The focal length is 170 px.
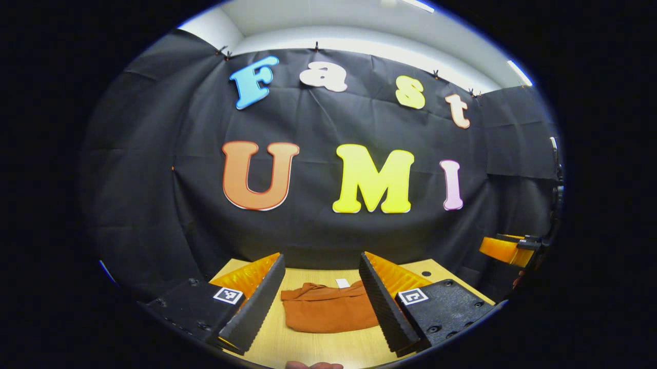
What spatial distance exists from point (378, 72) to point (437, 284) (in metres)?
0.947

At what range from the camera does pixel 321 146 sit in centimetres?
61.0

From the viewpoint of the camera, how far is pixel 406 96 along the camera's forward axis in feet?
2.110

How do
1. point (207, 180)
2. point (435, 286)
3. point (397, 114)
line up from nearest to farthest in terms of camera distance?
1. point (435, 286)
2. point (207, 180)
3. point (397, 114)

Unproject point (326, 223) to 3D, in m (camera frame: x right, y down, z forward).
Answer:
(-0.006, 0.163, 0.627)

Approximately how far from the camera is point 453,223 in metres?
0.715

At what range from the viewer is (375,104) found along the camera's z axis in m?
0.630

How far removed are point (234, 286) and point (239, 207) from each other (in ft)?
1.895

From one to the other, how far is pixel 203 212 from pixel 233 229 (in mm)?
157

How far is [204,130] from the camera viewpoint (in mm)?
513

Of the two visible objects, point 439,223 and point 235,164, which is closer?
point 235,164

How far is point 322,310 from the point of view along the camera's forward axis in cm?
42.0

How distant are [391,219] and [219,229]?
2.440ft

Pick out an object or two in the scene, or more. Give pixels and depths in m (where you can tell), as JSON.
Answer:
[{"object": "rust-orange garment", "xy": [328, 311]}, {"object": "white tag", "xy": [342, 283], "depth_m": 0.617}, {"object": "light wooden table", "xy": [318, 348]}]

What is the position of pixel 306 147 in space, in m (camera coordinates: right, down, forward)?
(-0.080, -0.172, 0.604)

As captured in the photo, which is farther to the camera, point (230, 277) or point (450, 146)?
point (450, 146)

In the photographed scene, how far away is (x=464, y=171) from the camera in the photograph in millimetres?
698

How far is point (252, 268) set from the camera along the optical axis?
10.0 centimetres
